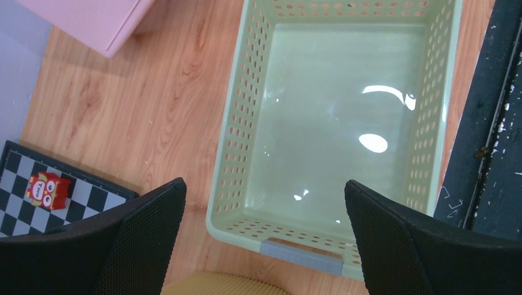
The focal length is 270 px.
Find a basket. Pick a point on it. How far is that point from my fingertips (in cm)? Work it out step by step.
Where the fingertips would meet: at (264, 183), depth ≈ 14.9 cm
Basket: at (338, 99), depth ≈ 33.4 cm
Ahead = object depth − fingertip depth = 33.4 − 14.9 = 18.5 cm
Right of the fingertips ≈ 9.2 cm
Down from the fingertips ≈ -8.2 cm
Total distance = √(ahead² + right² + down²) = √(18.5² + 9.2² + (-8.2)²) = 22.2 cm
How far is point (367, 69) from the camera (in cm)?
32.6
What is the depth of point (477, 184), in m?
0.290
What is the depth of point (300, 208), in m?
0.336
